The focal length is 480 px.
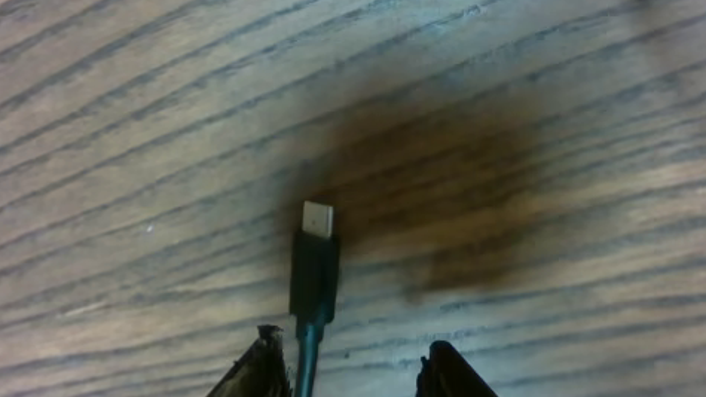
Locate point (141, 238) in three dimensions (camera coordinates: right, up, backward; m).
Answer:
(-0.054, -0.010, -0.124)

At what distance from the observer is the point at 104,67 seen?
0.116 meters

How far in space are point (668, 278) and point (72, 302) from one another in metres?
0.151

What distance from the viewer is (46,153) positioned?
0.123 m

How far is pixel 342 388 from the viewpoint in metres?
0.126

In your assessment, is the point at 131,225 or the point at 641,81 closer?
the point at 641,81

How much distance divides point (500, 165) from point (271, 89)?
0.183 feet

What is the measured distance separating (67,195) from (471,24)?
0.108 meters

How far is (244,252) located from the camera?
0.121 meters

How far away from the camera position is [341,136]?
112 millimetres

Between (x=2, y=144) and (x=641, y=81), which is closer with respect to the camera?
(x=641, y=81)

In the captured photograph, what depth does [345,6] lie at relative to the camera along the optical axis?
4.19 inches

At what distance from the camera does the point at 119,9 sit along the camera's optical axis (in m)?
0.113

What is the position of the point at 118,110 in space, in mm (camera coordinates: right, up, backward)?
(-57, 21, -118)

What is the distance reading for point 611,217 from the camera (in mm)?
109

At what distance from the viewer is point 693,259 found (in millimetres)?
109

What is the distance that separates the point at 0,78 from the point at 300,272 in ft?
0.292

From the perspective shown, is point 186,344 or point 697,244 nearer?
point 697,244

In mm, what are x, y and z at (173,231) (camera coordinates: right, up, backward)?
(-45, -8, -123)

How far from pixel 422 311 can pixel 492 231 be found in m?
0.026
